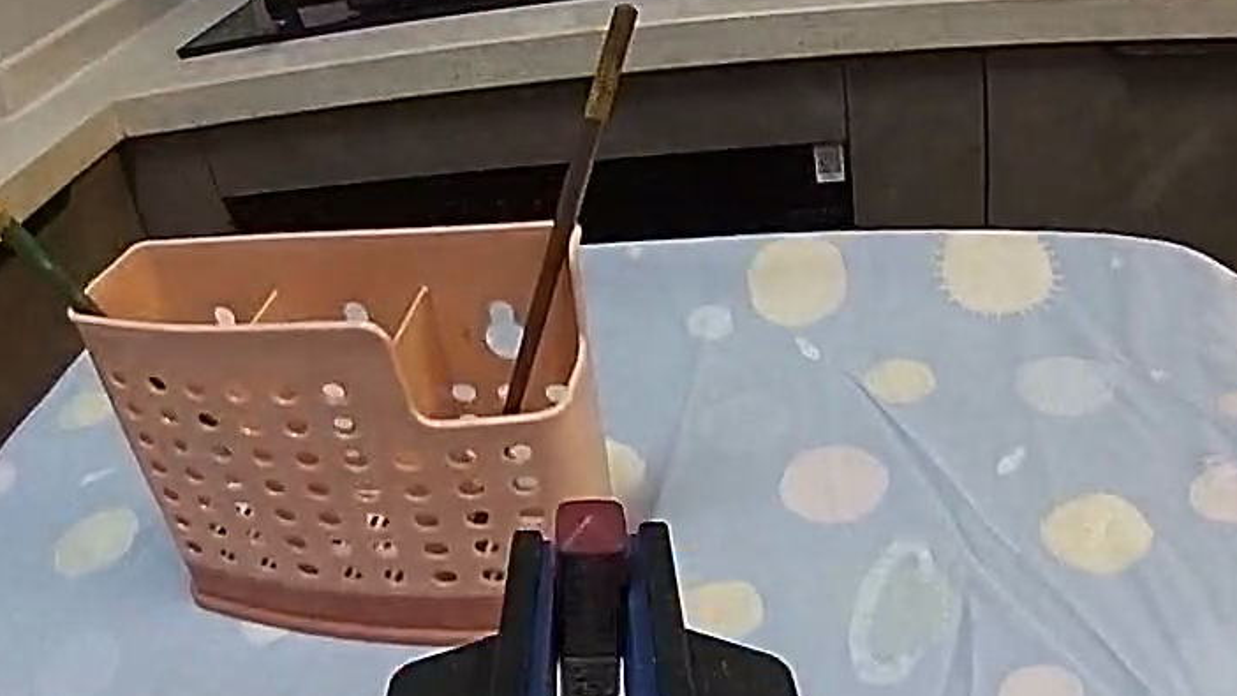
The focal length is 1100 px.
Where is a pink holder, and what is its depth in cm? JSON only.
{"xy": [337, 462], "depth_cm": 37.1}
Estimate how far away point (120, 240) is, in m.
1.01
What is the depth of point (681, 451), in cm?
48.9
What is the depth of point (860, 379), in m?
0.52
